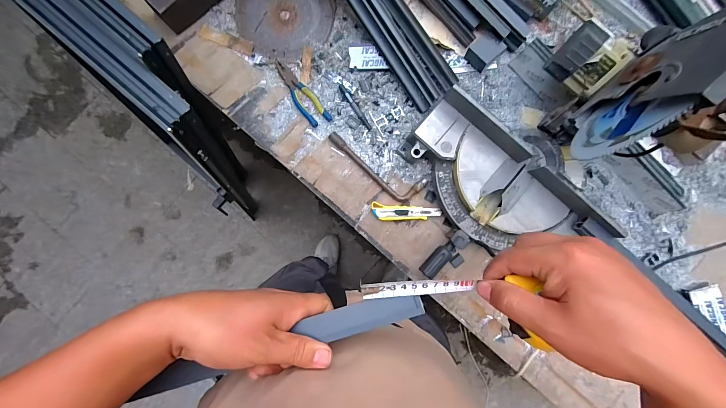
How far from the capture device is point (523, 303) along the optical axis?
246 mm

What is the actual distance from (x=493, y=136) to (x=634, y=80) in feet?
0.776

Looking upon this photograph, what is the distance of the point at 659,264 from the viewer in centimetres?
75.8

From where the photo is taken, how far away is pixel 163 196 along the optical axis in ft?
4.579

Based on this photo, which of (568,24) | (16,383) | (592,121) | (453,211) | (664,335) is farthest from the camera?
(568,24)

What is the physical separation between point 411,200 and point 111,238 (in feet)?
4.609

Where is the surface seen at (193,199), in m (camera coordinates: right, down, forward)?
(-0.772, -0.023, 1.409)

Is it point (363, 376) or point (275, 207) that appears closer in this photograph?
point (363, 376)

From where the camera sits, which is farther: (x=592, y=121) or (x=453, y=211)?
(x=453, y=211)

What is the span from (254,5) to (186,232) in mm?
1021

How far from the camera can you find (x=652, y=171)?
2.391 feet

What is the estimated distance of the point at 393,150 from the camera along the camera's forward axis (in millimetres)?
767

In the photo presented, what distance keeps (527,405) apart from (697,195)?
3.787 ft

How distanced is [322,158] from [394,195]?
19.6 cm

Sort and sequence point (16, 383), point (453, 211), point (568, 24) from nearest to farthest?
point (16, 383) → point (453, 211) → point (568, 24)

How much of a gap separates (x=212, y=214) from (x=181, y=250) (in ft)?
0.686

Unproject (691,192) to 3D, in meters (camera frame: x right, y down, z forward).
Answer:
(0.827, -0.028, 0.780)

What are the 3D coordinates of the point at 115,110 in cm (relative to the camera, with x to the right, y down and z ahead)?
(-109.1, -41.2, 136.4)

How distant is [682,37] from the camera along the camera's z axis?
466 millimetres

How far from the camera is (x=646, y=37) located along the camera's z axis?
0.570 m

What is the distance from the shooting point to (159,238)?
4.509 ft

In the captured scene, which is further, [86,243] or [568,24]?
[86,243]

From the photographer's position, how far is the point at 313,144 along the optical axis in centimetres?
76.2
